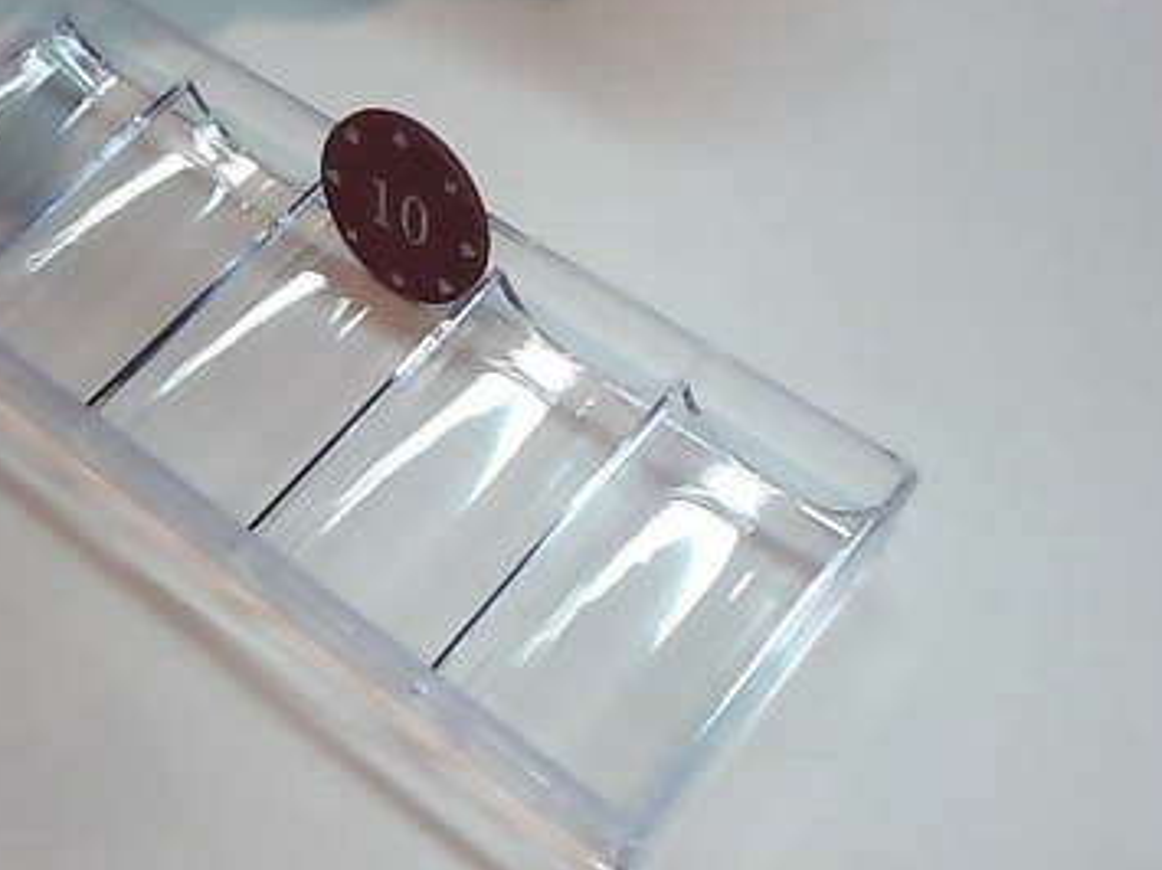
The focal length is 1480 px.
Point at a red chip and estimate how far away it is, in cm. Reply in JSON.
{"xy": [400, 194], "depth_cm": 26.5}
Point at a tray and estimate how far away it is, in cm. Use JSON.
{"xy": [551, 524], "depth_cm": 25.8}
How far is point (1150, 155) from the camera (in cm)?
28.4
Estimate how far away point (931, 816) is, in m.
0.227
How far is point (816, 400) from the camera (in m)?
0.265
